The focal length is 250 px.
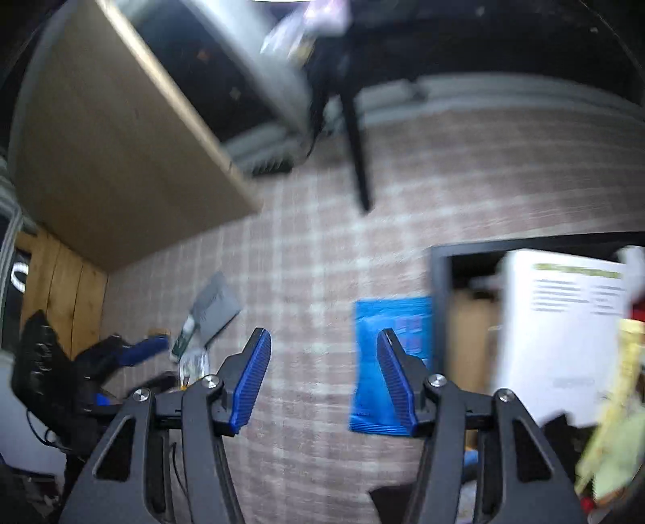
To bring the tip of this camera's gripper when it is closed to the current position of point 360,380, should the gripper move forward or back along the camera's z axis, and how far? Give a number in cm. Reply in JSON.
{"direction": "forward", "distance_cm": 6.1}

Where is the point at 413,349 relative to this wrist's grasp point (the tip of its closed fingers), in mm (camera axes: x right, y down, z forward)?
(70, 28, 51)

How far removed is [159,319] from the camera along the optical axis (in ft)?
1.051

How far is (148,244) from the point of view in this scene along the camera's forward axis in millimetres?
378

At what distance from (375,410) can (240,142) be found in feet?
1.367

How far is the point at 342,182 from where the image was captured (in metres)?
0.263

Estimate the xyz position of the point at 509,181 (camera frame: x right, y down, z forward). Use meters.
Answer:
(0.188, -0.088, 0.187)

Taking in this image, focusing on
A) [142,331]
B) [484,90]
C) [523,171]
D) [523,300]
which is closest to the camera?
[523,300]

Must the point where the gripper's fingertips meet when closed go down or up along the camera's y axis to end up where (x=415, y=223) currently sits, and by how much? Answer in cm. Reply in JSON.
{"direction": "up", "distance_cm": 7.7}

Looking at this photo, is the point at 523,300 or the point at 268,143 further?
the point at 268,143

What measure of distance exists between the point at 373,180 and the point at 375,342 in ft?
0.534

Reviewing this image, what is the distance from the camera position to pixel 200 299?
292 mm

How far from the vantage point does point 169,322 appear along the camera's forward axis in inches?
12.12

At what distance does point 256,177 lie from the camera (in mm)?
322

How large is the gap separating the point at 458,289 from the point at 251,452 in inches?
10.13

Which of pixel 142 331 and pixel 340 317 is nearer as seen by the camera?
pixel 340 317

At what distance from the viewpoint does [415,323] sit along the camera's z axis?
7.35 inches

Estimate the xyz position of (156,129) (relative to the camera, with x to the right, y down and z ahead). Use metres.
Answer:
(-0.192, -0.159, 0.205)

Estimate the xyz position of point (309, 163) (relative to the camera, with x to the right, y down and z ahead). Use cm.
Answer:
(-1.7, -13.1, 29.2)

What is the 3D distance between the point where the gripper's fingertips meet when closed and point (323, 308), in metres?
0.096

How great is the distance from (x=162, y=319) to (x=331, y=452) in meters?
0.300

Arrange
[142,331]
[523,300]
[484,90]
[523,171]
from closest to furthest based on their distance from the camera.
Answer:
[523,300], [523,171], [484,90], [142,331]

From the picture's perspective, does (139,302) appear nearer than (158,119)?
No

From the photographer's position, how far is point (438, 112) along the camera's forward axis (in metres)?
0.245

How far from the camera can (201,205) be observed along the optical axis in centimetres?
30.5

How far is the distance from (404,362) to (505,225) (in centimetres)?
17.9

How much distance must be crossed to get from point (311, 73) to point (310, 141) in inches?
3.81
